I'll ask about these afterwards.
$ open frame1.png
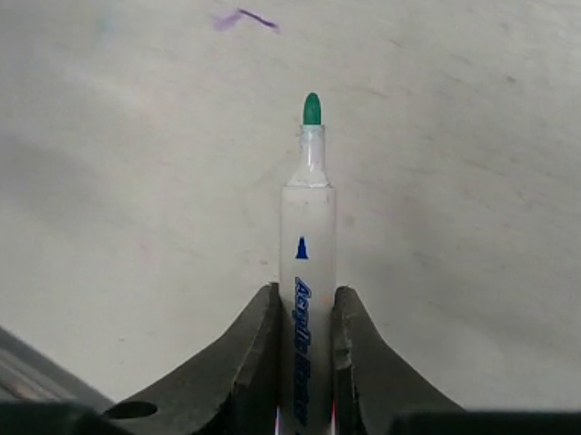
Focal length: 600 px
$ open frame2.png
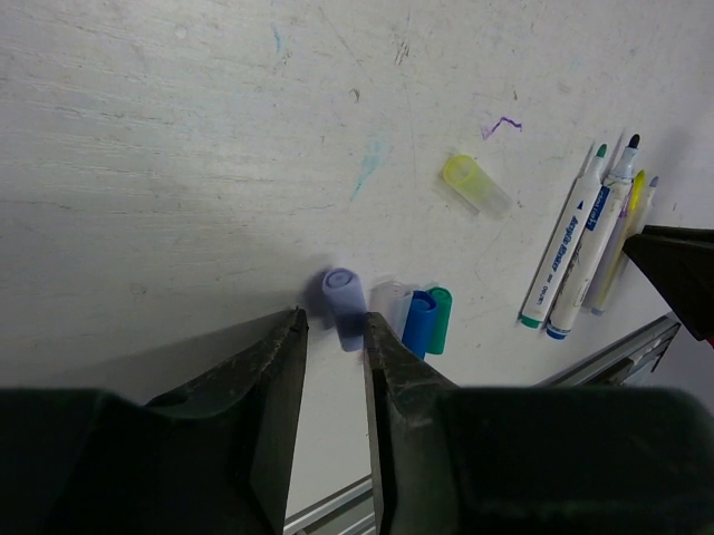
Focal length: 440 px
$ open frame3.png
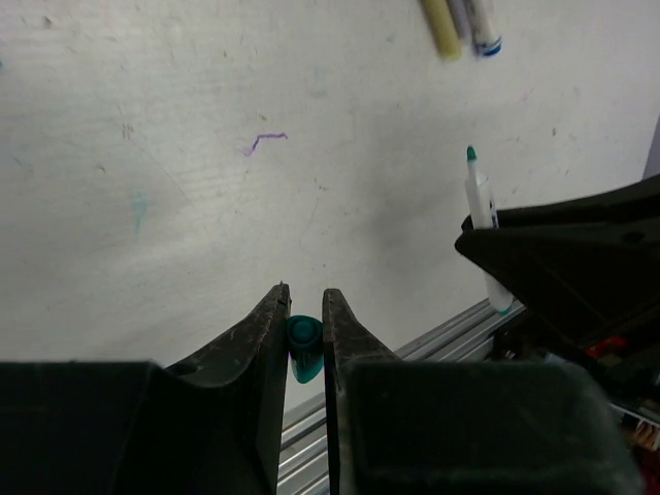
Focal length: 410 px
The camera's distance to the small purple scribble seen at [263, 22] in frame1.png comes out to 21.8 centimetres.
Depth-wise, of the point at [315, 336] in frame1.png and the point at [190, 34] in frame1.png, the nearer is the point at [315, 336] in frame1.png.
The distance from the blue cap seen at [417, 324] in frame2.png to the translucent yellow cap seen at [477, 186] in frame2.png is 5.9 centimetres.
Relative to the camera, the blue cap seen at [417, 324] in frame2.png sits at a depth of 17.9 centimetres.
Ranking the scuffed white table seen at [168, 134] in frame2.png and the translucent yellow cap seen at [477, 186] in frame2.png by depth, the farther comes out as the translucent yellow cap.
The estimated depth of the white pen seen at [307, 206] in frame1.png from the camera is 12.7 centimetres.
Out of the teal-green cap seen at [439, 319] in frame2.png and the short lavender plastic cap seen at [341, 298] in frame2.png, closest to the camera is the short lavender plastic cap.
